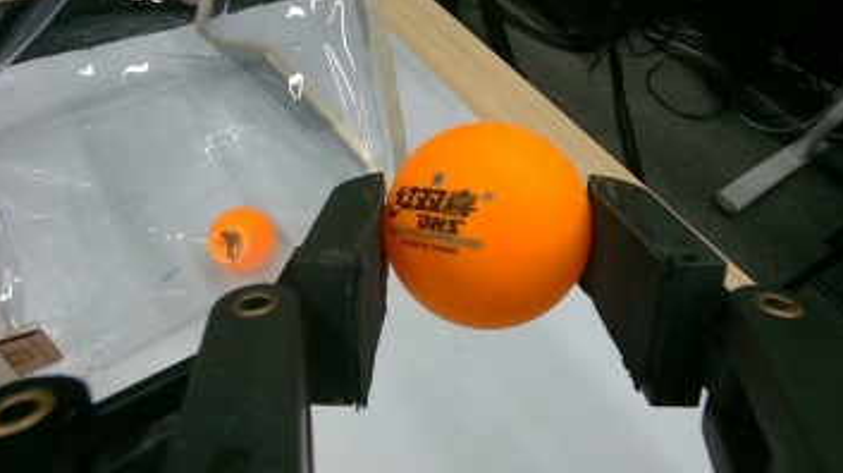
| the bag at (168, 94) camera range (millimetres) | 413 |
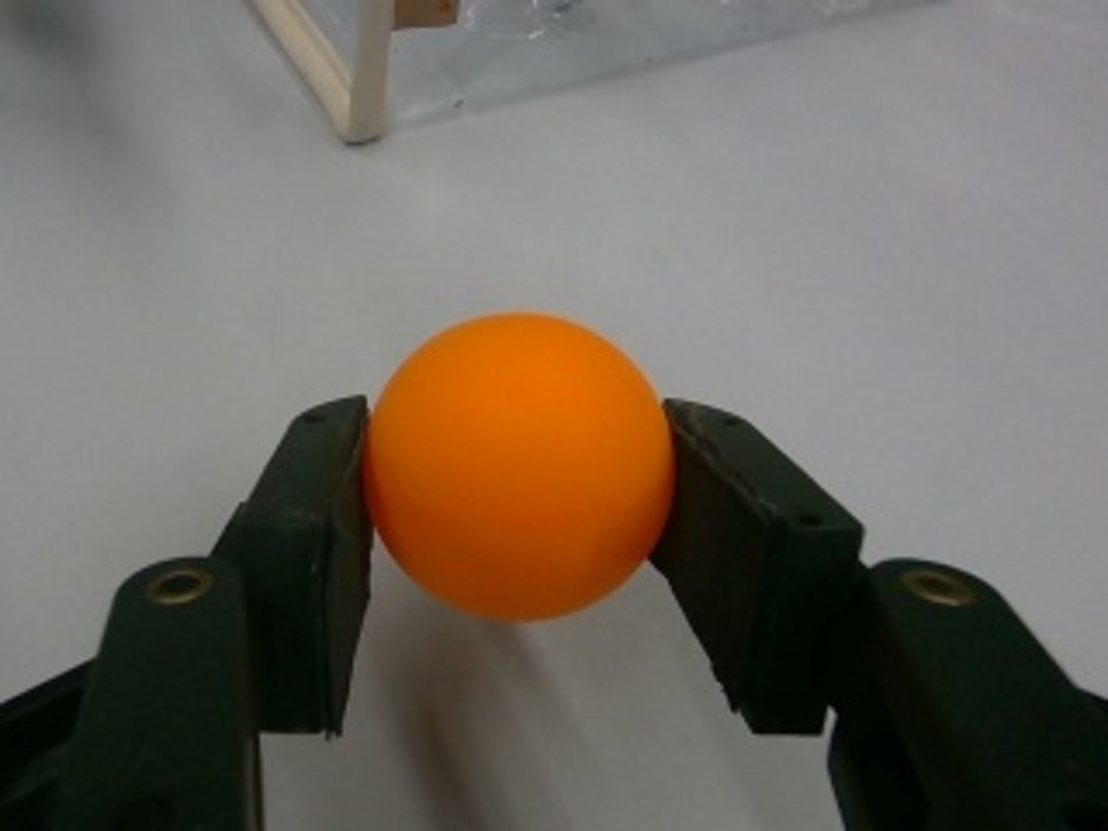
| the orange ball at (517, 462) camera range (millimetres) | 71 |
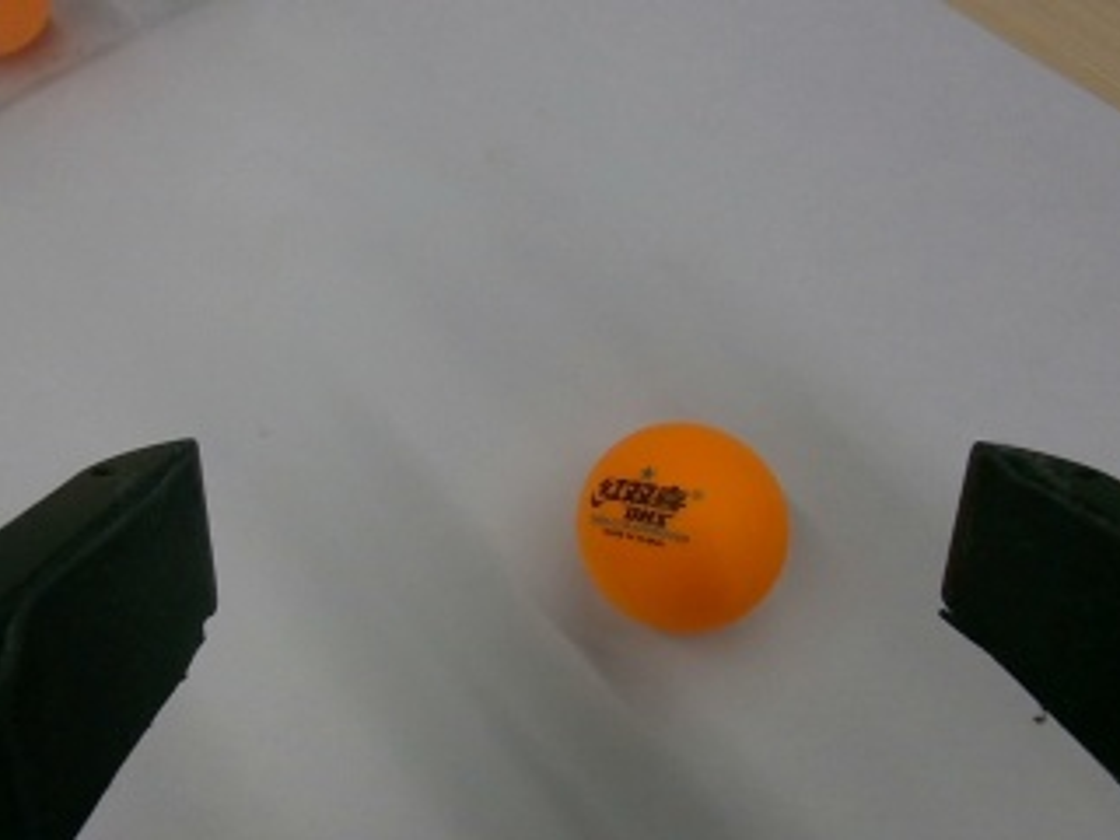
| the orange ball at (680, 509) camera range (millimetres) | 128 |
